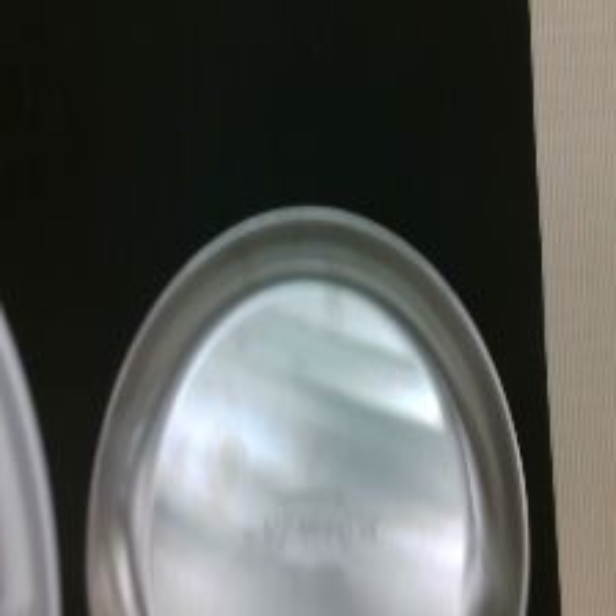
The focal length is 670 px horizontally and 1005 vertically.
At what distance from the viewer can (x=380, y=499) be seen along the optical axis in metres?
0.270

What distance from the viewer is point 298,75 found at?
0.279 m

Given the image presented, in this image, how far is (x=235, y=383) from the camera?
271mm

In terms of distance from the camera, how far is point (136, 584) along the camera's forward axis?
0.876 feet

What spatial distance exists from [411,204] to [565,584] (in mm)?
118

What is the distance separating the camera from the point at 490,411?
10.71 inches

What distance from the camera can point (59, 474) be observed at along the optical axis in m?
0.269

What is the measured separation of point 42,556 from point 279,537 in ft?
0.299

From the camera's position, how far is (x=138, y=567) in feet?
0.877

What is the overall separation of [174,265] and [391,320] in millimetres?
89

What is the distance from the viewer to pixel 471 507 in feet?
0.889

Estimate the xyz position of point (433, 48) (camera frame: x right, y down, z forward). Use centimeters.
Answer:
(4.8, -7.2, 28.1)

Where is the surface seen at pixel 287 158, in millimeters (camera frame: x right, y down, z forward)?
(-13, -41, 277)

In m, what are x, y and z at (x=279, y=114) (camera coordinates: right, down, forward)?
(-0.016, -0.053, 0.278)

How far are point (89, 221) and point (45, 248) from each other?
0.061 feet

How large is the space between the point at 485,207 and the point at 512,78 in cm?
3.8

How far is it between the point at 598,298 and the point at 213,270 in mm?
156

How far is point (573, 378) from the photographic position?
27.6 cm
